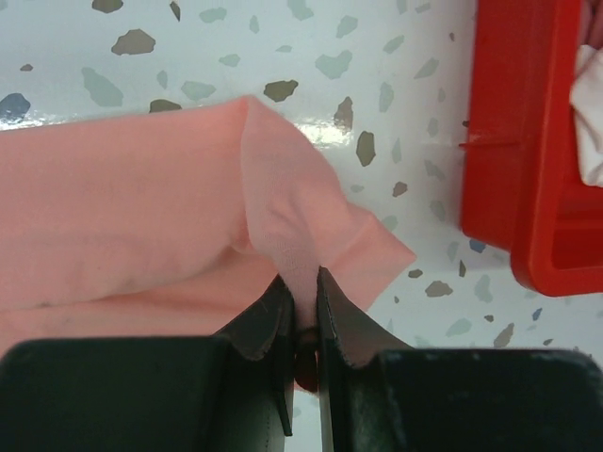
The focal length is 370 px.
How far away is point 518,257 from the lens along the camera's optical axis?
0.575 ft

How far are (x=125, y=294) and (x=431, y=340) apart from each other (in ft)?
0.653

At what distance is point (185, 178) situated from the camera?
0.651 feet

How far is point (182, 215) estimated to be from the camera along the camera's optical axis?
0.200 metres

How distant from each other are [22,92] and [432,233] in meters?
0.240

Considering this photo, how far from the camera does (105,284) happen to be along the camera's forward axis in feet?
0.638

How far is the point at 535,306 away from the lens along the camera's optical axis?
0.911 ft

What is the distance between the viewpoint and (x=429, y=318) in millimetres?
256

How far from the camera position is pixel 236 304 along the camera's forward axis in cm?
21.4

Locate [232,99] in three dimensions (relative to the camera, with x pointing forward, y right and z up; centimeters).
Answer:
(19.9, -4.1, 7.2)

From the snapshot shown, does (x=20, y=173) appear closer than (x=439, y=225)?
Yes

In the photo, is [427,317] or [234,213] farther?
[427,317]

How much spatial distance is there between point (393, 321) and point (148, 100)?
0.652ft

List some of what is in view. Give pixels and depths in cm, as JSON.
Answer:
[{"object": "shirt", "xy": [122, 188], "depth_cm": 19.2}]

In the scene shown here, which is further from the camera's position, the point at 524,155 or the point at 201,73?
the point at 201,73

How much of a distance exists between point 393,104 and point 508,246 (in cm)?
10.5

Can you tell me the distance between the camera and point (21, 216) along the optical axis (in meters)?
0.182

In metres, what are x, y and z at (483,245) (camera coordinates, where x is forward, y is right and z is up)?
(0.257, 0.122, -0.009)
